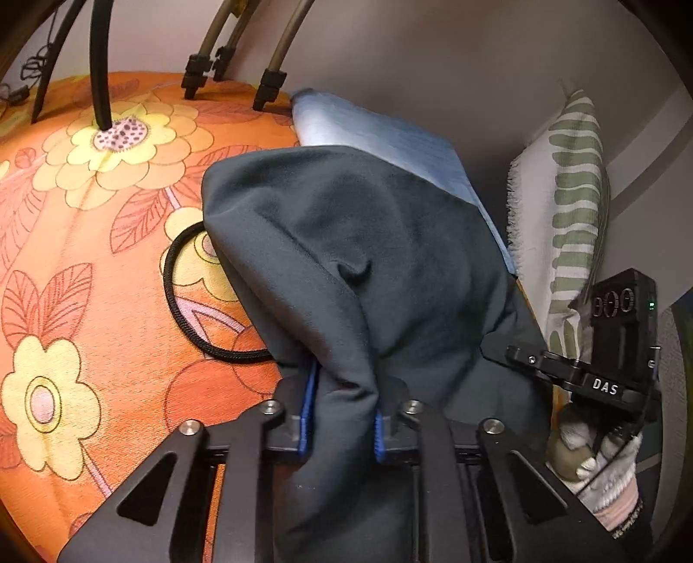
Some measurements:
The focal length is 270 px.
Determine whether the striped pillow seen at [563, 207] is positioned at a distance of less than 200mm from the camera.
no
the dark grey folded pants seen at [369, 242] or the folded light-blue garment seen at [390, 139] nearer to camera
The nearer one is the dark grey folded pants.
Between the dark grey folded pants seen at [369, 242] and the point at [236, 483], how far is it?
About 118mm apart.
What's the distance from my viewpoint to the point at [561, 250]?
389mm.
Depth reading at the point at [306, 235]?
About 120mm.
Which of the two, the point at [552, 166] or the point at [236, 483], is further from the camera?
The point at [552, 166].
